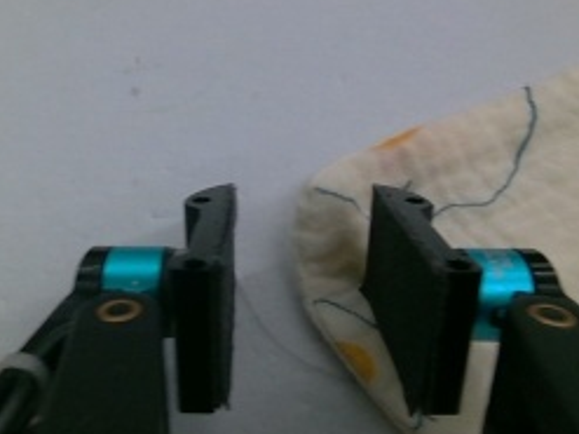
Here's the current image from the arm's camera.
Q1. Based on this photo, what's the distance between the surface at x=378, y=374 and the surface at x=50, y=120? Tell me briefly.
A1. That's roughly 4.1 inches.

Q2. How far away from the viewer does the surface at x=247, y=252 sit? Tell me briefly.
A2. That's 4.6 inches.

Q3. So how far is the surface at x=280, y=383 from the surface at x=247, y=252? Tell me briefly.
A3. About 1.2 inches.

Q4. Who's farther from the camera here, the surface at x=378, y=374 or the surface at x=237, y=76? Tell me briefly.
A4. That would be the surface at x=237, y=76.

